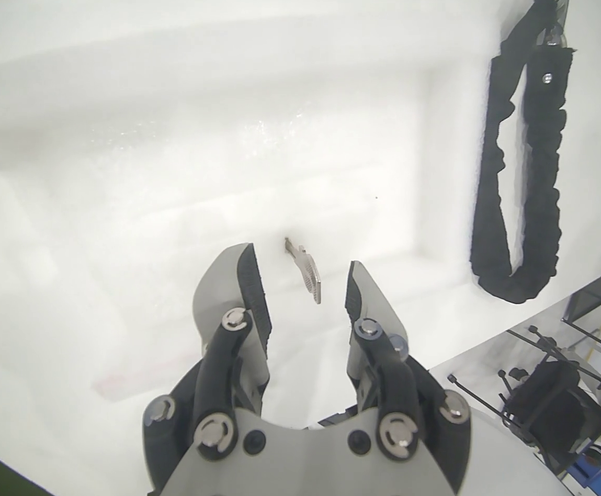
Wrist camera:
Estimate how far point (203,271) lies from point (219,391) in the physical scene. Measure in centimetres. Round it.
11
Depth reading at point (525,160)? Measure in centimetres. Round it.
22
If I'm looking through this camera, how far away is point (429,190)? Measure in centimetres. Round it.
18
